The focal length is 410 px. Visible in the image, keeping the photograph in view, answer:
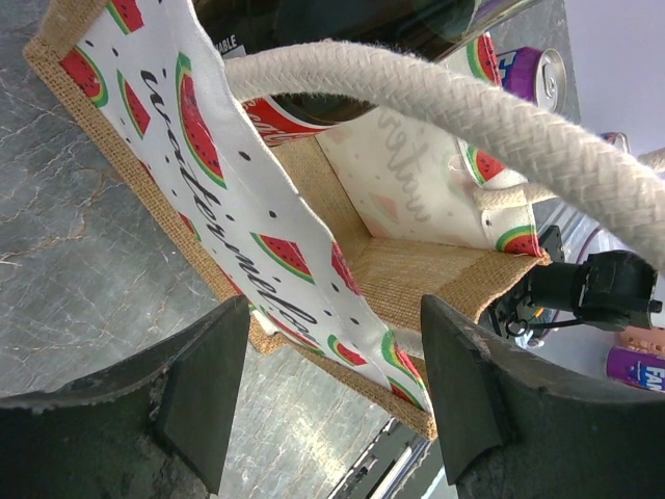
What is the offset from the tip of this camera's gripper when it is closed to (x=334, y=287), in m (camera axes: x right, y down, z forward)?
(0.000, -0.004, 0.007)

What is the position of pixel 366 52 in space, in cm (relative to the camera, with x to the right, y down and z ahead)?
(0.5, -3.9, 8.1)

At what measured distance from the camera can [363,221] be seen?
33.8 cm

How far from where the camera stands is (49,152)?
204 mm

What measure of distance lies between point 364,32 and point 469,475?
0.354 ft

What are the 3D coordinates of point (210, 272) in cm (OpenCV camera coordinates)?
(-8.2, 1.5, 25.9)

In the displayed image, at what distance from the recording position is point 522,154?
0.218 feet

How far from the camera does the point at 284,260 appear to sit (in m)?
0.17

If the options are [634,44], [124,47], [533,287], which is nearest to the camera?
[124,47]

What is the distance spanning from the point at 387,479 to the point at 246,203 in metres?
0.36

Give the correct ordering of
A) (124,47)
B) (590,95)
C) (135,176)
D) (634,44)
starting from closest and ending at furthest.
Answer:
(124,47) → (135,176) → (634,44) → (590,95)

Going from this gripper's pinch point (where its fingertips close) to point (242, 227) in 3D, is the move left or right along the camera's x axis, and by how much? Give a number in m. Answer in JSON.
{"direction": "left", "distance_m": 0.037}

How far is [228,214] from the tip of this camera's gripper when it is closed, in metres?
0.06

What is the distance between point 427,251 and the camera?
0.903 ft

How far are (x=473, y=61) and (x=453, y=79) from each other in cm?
13.9

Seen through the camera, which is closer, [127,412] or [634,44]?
[127,412]

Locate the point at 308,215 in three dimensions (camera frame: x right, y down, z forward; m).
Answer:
(-0.010, -0.011, 0.134)

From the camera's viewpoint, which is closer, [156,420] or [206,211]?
[156,420]

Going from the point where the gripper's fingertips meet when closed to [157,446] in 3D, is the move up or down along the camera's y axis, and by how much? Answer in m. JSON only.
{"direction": "down", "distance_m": 0.017}

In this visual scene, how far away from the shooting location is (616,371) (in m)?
0.77

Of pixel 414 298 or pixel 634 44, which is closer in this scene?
pixel 414 298

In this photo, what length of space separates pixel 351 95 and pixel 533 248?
0.600 ft

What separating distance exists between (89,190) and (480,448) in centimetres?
22.3

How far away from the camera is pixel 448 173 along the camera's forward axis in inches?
9.14

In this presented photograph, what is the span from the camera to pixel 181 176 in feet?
0.60

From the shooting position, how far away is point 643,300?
417 mm

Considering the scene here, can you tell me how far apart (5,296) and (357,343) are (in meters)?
0.17
